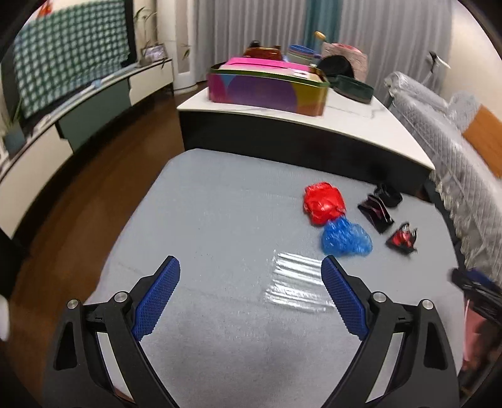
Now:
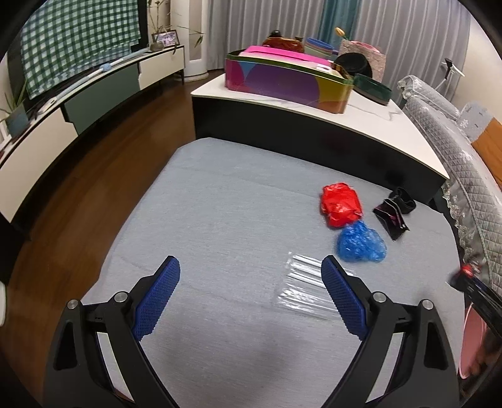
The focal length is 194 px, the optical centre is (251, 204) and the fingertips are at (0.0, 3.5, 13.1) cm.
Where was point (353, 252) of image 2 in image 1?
[337, 247]
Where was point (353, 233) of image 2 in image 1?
[335, 228]
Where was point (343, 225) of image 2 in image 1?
[325, 222]
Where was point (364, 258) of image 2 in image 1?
[349, 252]
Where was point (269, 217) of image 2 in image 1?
[253, 218]
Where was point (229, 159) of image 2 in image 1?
[216, 168]
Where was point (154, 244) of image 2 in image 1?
[149, 250]
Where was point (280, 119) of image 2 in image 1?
[261, 126]
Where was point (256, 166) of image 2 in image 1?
[241, 173]
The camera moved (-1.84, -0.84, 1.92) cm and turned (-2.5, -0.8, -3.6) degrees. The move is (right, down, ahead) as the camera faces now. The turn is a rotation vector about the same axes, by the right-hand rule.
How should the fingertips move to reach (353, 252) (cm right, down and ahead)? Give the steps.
Match in image 1: (337, 247)
Lens distortion: too large to triangulate
Estimated depth ≈ 23.2 cm
Right of the camera ≈ 13.9 cm
Down from the camera ≈ 6.5 cm
Offset = (right, down, depth) - fingertips = (13.9, 6.5, 23.2) - (0.0, 3.5, 13.1) = (13.9, 3.0, 10.1) cm
Between the fingers? no
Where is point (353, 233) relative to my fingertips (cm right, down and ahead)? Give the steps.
Match in image 1: (335, 228)
Lens distortion: too large to triangulate
Estimated depth ≈ 23.8 cm
Right of the camera ≈ 14.1 cm
Down from the camera ≈ 3.9 cm
Offset = (right, down, depth) - fingertips = (14.1, 3.9, 23.8) - (0.0, 3.5, 13.1) = (14.1, 0.4, 10.7) cm
Between the fingers? no
